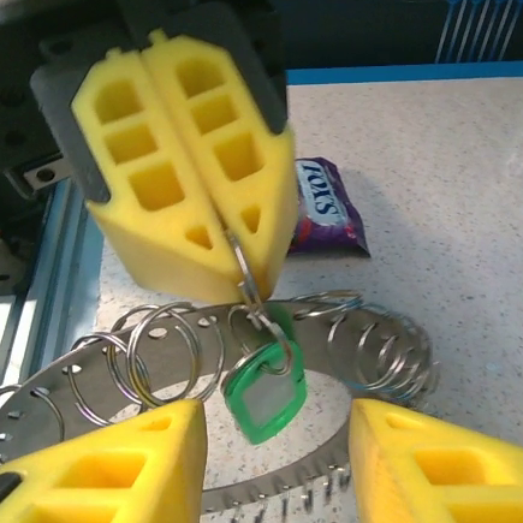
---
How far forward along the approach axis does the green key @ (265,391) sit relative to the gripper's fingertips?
0.02 m
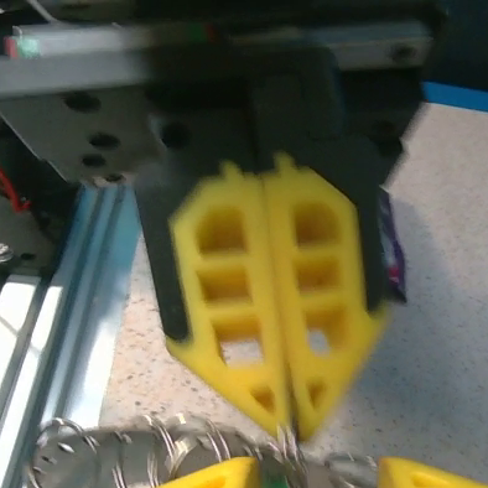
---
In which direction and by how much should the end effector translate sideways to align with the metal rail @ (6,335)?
Left by 0.21 m
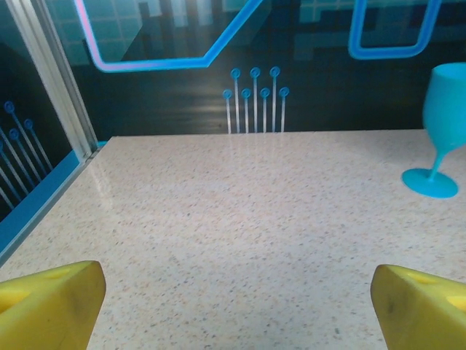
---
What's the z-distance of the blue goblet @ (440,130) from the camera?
0.36 m
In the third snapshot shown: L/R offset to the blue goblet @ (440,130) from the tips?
Right by 0.26 m
